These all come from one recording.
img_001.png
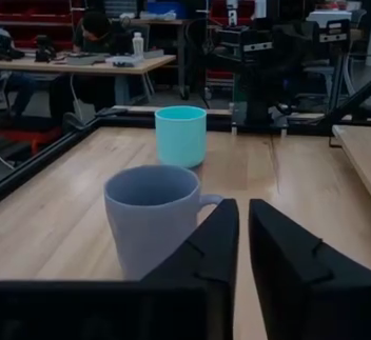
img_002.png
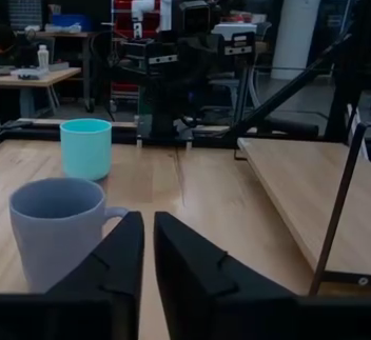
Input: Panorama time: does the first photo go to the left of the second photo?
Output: Yes
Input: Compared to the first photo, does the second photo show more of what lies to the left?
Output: No
